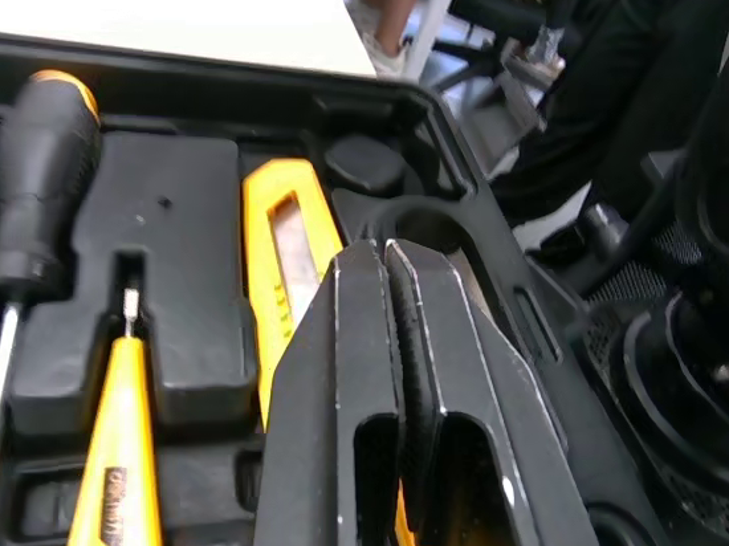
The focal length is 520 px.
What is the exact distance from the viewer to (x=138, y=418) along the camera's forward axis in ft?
0.353

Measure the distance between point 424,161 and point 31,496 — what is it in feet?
0.519

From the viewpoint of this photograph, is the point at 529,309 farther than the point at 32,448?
Yes

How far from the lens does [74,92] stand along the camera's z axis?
16.3 cm

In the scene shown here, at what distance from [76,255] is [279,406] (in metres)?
0.098

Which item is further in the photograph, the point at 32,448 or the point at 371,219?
the point at 371,219

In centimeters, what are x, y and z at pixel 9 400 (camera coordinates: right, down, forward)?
(-7.3, 2.6, 10.4)

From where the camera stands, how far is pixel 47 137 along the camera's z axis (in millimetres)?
150

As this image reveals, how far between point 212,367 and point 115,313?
1.16 inches

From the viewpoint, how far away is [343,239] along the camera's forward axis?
0.163 m

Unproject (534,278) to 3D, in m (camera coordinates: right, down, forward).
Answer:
(0.054, 0.002, 0.164)

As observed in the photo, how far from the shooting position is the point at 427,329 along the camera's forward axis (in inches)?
2.64

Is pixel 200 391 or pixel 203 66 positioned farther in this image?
pixel 203 66

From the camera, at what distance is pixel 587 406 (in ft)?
0.448

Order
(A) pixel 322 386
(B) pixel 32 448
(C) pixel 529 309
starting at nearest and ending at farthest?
(A) pixel 322 386
(B) pixel 32 448
(C) pixel 529 309

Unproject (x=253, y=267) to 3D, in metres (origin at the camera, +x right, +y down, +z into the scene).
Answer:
(-0.030, -0.002, 0.138)

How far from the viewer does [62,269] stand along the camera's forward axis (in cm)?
12.7

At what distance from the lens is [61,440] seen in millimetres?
105

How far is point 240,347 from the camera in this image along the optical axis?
12.2 centimetres

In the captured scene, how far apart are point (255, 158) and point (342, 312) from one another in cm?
12.8

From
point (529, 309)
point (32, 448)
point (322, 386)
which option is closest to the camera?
point (322, 386)

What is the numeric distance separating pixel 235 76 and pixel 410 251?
12.0cm

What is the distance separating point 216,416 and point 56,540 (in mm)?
37
